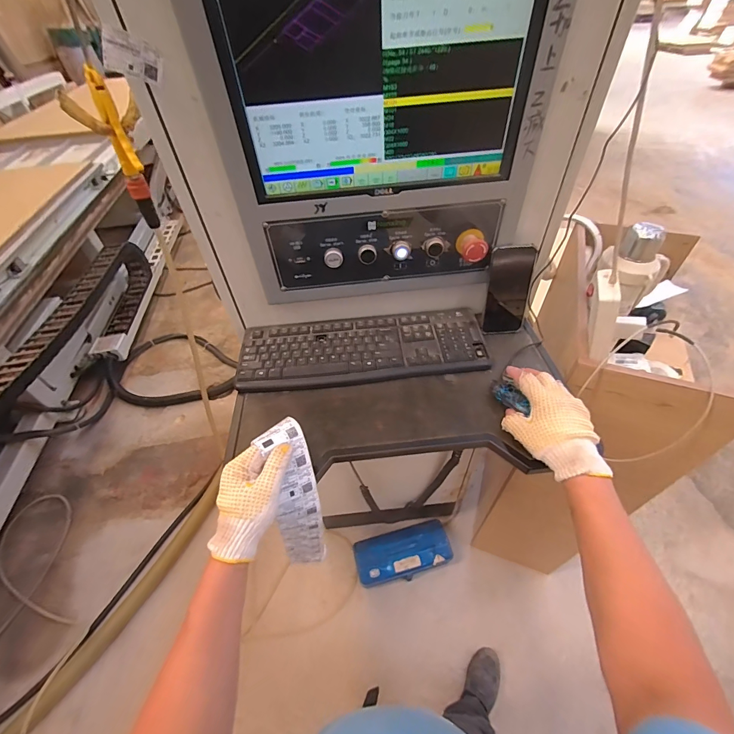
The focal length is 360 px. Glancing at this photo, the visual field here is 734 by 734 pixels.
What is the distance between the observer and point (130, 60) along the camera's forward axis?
407 mm

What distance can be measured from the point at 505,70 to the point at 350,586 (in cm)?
153.8

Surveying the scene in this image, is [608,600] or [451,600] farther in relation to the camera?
[451,600]

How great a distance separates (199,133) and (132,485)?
177.2 centimetres

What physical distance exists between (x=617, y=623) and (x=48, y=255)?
2737 millimetres

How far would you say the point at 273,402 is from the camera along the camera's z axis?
0.602m

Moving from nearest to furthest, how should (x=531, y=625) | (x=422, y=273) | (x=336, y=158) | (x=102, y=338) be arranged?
1. (x=336, y=158)
2. (x=422, y=273)
3. (x=531, y=625)
4. (x=102, y=338)

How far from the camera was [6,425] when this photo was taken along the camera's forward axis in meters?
1.707

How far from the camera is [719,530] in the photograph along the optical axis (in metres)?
1.441

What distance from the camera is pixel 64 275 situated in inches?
82.70

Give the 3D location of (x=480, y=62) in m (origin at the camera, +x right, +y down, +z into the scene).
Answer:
(0.135, -0.364, 0.435)

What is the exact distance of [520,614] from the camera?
1274 millimetres

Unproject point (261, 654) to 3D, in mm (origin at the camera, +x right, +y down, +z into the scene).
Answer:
(-361, 980, 1237)

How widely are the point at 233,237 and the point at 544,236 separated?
0.520 m

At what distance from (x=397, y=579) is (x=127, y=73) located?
1.497 metres

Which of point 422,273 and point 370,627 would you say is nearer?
point 422,273

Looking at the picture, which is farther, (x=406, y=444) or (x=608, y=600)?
(x=406, y=444)

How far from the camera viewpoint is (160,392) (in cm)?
222.9

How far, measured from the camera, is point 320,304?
73.7 centimetres

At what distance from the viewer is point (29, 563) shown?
4.719 feet

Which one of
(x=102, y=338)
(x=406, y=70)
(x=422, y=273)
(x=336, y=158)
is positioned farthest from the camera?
(x=102, y=338)

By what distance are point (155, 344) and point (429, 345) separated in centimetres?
221.7

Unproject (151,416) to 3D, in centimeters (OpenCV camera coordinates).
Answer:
(-113.9, 26.1, 192.2)
